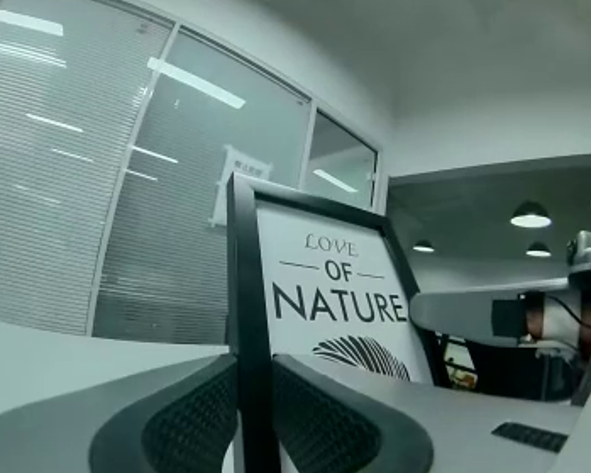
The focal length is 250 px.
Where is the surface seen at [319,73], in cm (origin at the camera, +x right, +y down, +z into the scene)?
(24.4, -142.1, 204.5)

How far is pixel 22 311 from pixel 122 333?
539 mm

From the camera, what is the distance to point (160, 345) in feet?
2.427

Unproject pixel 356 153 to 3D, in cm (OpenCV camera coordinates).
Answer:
(61.4, -81.6, 248.1)

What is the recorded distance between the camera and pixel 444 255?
6.867 meters

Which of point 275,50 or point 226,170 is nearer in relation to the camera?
point 226,170

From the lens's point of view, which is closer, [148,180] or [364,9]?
[148,180]

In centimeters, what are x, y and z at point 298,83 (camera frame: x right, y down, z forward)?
(5.6, -121.2, 187.3)

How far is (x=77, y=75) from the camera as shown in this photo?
0.908 metres

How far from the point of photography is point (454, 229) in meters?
6.254

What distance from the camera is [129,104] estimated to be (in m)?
1.110

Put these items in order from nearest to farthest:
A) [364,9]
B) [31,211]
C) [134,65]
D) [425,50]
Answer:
1. [31,211]
2. [134,65]
3. [364,9]
4. [425,50]

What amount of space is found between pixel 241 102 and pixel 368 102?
154.7cm

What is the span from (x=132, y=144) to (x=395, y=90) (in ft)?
9.842

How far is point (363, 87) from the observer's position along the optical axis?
8.060 ft

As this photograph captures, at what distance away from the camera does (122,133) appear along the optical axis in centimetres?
110.2

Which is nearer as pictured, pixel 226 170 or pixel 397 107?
pixel 226 170

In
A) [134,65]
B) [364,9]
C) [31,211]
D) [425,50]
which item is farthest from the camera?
[425,50]

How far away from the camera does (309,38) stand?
196.7cm

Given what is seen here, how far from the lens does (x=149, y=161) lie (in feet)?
3.977

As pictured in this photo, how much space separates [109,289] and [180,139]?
3.029ft

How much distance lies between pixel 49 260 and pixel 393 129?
10.838ft

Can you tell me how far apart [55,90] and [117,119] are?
1.244 ft
